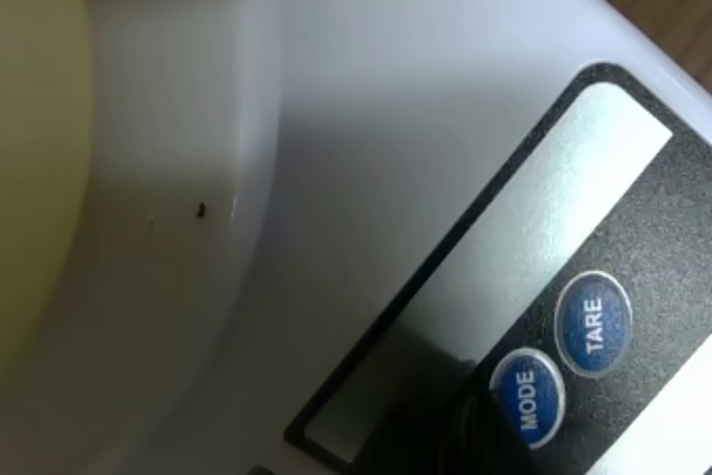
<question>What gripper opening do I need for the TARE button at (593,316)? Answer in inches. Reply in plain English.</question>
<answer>For the TARE button at (593,316), the width is 0.4 in.</answer>
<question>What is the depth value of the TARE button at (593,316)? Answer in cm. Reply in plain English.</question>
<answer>In this image, the depth of the TARE button at (593,316) is roughly 9.6 cm.</answer>
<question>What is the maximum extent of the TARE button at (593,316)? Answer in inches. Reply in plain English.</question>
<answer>The longest side of the TARE button at (593,316) is approximately 0.6 in.</answer>
